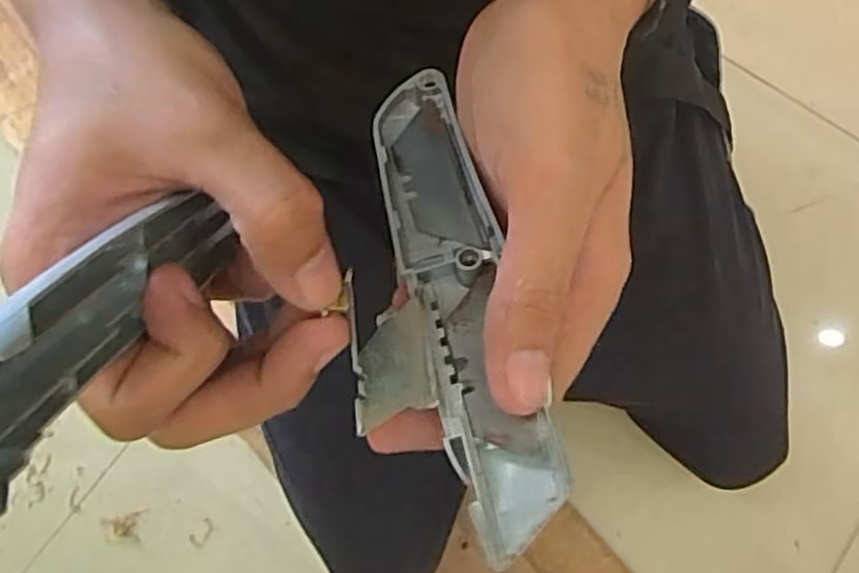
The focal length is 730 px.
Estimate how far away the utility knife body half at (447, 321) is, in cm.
20.8
